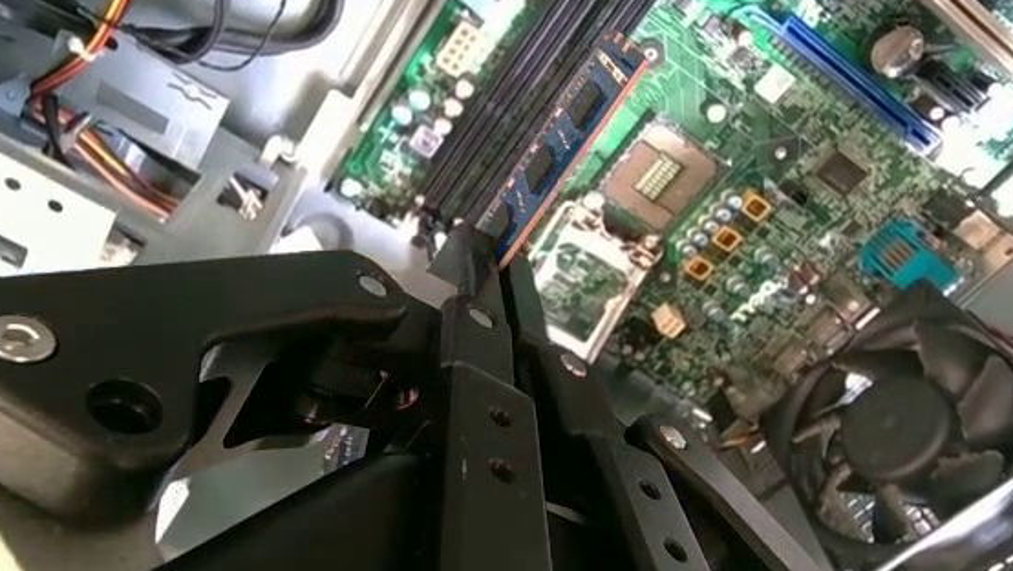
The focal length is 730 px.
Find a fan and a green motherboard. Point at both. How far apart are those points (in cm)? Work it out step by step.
Fan: at (906, 421), depth ≈ 26.5 cm
Green motherboard: at (783, 132), depth ≈ 30.9 cm
Gap across the image ≈ 11.9 cm
Depth gap = 30.9 - 26.5 = 4.4 cm
Total distance = sqrt(gap across the image^2 + depth gap^2) = sqrt(11.9^2 + 4.4^2) = 12.7 cm
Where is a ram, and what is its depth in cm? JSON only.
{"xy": [556, 147], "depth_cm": 14.9}
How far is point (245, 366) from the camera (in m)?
0.091
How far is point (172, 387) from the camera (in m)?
0.074
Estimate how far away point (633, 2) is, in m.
0.278
